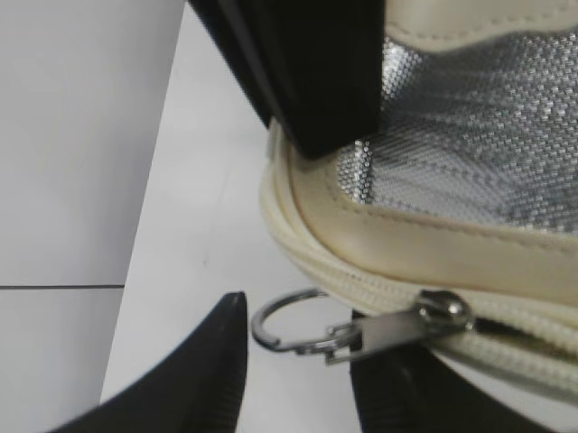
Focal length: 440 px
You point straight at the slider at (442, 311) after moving 2.8 centimeters right and 2.4 centimeters up.
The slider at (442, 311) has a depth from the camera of 8.8 centimeters.
